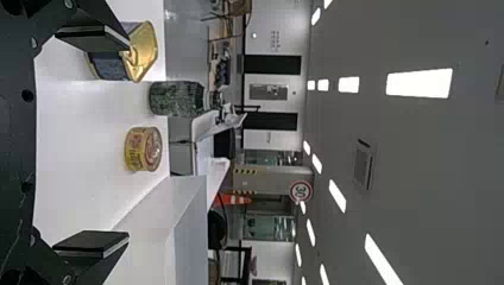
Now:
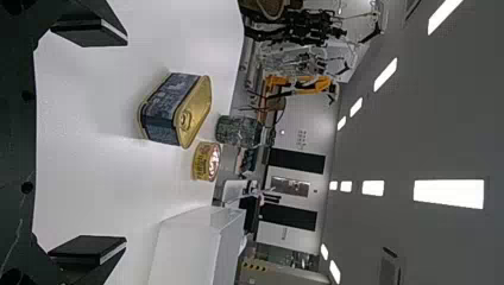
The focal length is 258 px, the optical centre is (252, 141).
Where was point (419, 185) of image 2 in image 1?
[391, 79]
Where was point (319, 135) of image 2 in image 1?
[293, 33]
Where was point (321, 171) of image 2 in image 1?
[298, 72]
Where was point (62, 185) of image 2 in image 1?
out of view
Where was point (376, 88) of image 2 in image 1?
out of view
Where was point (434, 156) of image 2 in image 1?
[408, 46]
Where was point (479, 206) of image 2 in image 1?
[445, 95]
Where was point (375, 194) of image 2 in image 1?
[350, 91]
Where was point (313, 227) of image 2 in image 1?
[295, 127]
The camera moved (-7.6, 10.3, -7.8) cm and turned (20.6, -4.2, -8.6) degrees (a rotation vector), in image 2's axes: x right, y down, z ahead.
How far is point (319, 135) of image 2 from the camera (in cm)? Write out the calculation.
Match in image 1: (293, 33)
Lens distortion: small
Without the rotation = (293, 33) rotated by (-20.6, 4.2, 8.6) degrees = (317, 138)
Disparity in y = 138 − 135 = 3 px, too small to triangulate
Depth by eye ≈ 840.8 cm
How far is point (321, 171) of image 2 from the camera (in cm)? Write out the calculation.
Match in image 1: (298, 72)
Lens distortion: small
Without the rotation = (298, 72) rotated by (-20.6, 4.2, 8.6) degrees = (319, 175)
Disparity in y = 175 − 171 = 4 px, too small to triangulate
Depth by eye ≈ 854.1 cm
